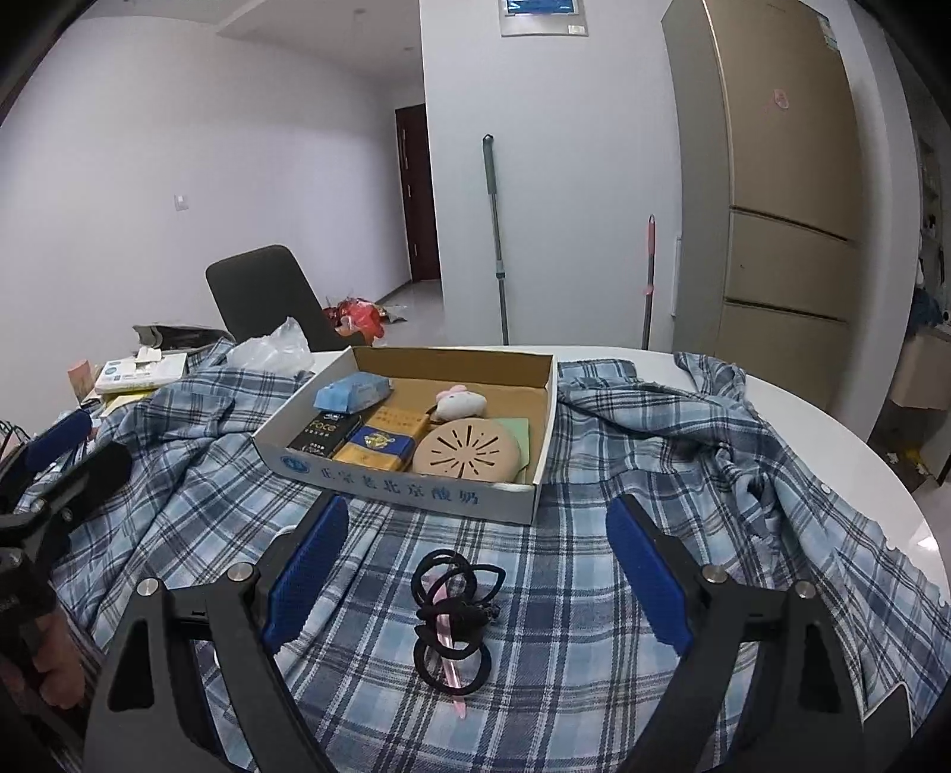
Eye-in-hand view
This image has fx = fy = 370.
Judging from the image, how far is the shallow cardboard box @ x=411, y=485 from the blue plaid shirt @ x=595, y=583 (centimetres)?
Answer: roughly 13.5 centimetres
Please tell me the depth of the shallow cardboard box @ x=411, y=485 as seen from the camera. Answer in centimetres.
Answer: roughly 23.9 centimetres
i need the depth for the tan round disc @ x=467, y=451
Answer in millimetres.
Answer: roughly 277 millimetres
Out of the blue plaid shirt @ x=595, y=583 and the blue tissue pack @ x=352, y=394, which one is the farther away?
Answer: the blue tissue pack
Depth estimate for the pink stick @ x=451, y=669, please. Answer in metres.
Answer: roughly 0.149 metres
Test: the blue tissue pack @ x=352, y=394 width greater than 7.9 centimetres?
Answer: no
